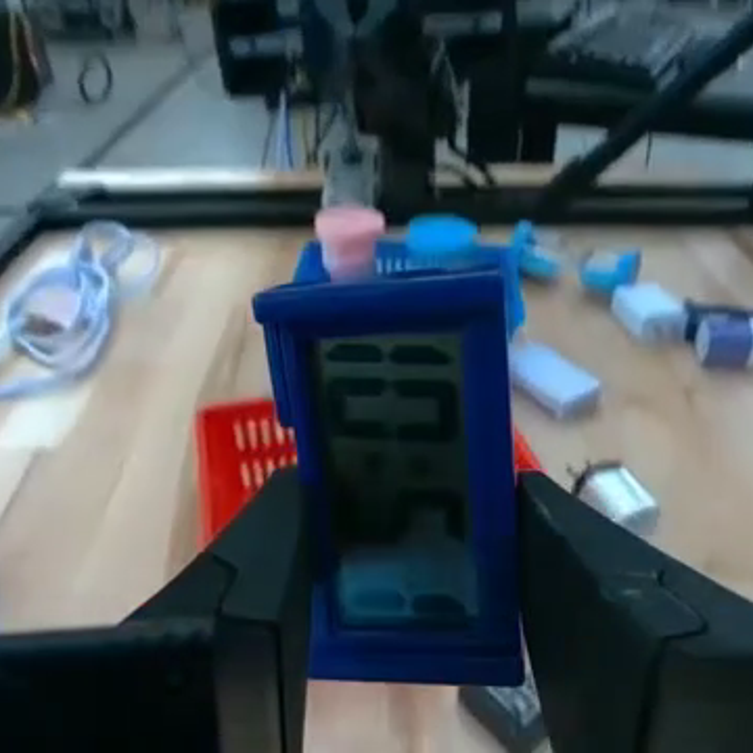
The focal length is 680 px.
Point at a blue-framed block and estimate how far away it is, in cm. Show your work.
Position in the image: (396, 503)
Endpoints: (380, 274), (395, 680)
Span in the image = √((395 − 380)² + (680 − 274)²) = 406 px
True span ≈ 5.7 cm
Depth = focal length × true span / span in the image = 680 × 5.7 / 406 = 9.5 cm
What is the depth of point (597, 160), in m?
0.644
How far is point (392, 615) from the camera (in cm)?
9.8
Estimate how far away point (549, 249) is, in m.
0.613
